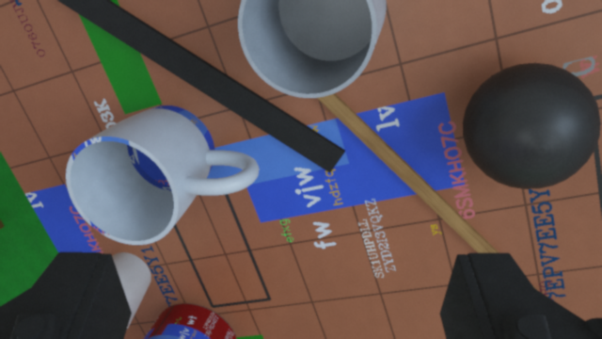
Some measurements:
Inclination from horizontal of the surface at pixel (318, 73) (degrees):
90
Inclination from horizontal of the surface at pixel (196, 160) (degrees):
86
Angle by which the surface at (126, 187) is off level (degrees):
85
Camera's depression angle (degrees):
62
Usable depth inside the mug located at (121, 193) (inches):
2.6
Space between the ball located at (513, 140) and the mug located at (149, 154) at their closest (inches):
4.8
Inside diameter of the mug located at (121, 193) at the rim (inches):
2.6
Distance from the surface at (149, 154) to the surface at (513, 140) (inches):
7.5
